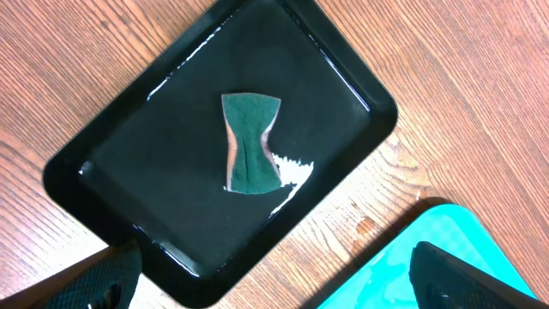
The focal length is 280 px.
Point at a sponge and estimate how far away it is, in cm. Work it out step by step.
Position in the image: (250, 108)
Endpoints: (251, 93), (252, 193)
Span in the image = √((252 − 251)² + (193 − 93)²) = 100 px
Physical span ≈ 9.2 cm
Distance from the camera = focal length × physical span ÷ span in the image = 280 × 9.2 ÷ 100 = 25.8 cm
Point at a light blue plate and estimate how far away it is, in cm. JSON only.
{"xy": [378, 288], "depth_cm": 32.3}
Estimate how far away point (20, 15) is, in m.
0.242
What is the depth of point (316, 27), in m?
0.260
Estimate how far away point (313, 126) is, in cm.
28.8
